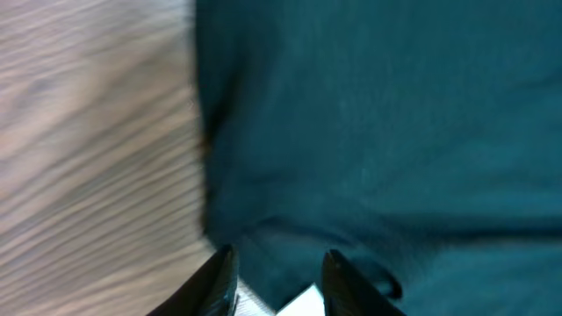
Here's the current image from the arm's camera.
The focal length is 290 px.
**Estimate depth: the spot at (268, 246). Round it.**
20 cm

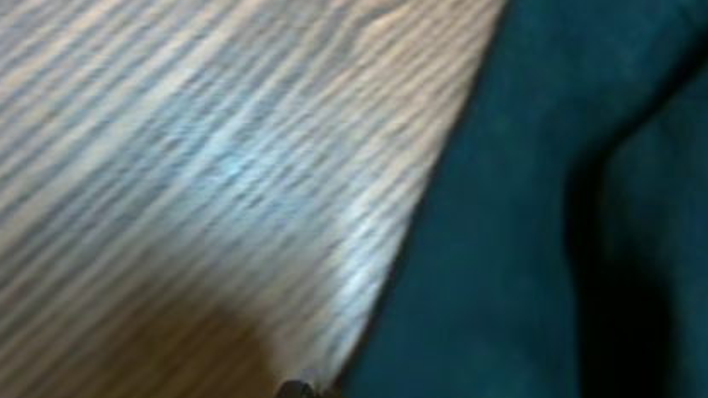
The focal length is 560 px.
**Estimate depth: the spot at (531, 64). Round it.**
13 cm

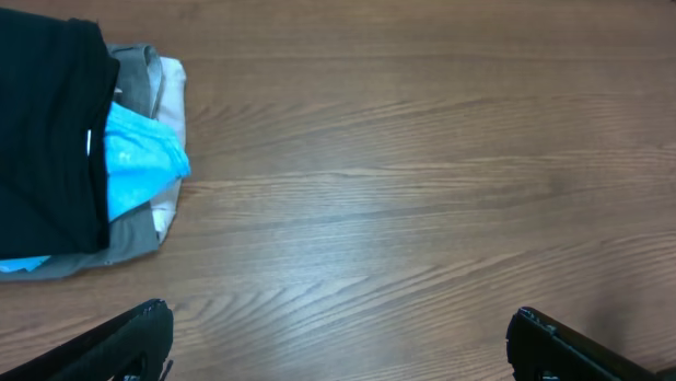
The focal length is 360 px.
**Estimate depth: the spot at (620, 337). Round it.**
54 cm

